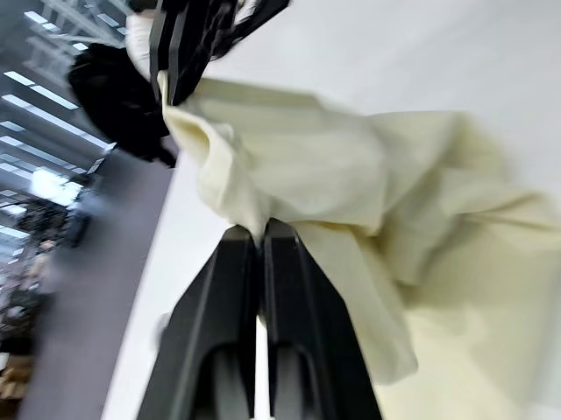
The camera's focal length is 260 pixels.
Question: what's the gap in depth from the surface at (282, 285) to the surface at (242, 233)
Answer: about 2.0 centimeters

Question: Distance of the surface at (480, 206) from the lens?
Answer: about 16.7 centimeters

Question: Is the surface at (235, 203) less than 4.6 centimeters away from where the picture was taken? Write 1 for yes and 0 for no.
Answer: 0

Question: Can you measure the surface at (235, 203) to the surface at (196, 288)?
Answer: about 3.4 centimeters

